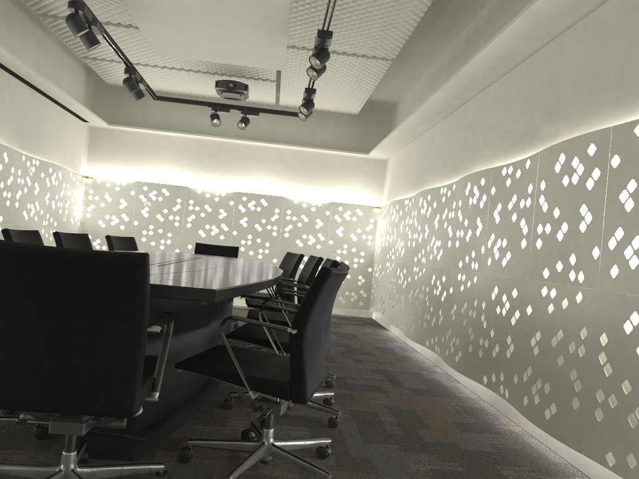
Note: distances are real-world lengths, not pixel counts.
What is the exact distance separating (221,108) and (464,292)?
2938mm

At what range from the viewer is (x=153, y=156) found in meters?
6.84

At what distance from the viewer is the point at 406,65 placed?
5.40 metres

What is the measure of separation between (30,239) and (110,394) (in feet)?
7.17

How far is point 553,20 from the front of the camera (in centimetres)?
267

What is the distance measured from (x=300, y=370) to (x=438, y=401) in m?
1.69

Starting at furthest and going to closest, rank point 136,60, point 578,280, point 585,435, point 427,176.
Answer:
point 136,60 → point 427,176 → point 578,280 → point 585,435

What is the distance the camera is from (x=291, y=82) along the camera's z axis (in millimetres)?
5707

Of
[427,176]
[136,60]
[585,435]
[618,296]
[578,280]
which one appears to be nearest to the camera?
[618,296]

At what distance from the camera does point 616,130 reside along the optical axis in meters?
2.17

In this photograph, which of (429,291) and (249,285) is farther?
(429,291)

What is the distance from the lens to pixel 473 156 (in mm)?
3925

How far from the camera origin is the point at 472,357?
11.1ft

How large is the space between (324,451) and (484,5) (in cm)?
333

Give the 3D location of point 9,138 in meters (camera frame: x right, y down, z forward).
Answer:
(-2.69, -0.87, 4.80)

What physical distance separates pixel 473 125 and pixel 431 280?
123 cm

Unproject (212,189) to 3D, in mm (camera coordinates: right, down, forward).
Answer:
(-1312, -608, 6786)

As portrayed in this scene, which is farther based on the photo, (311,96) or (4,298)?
(311,96)

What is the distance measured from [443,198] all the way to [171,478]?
10.8ft

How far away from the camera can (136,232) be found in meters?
6.69

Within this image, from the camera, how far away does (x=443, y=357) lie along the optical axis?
3.93m

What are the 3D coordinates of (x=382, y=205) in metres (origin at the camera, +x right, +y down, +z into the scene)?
(0.81, -0.43, 7.07)
